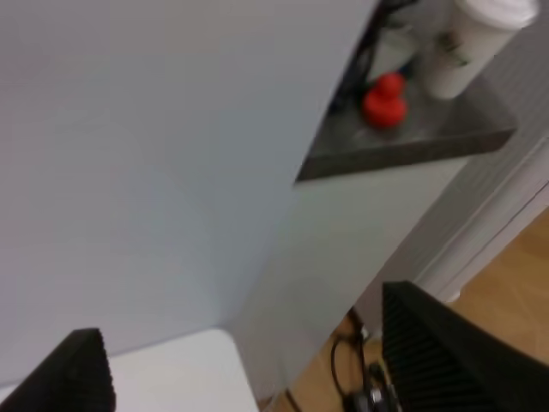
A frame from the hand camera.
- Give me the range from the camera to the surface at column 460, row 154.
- 71.1 cm.
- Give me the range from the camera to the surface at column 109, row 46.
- 26.2 cm.
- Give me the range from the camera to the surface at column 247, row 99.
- 33.4 cm.
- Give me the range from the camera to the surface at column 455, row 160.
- 71.0 cm.
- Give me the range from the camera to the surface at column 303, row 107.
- 36.2 cm.
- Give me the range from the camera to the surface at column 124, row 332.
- 57.3 cm.
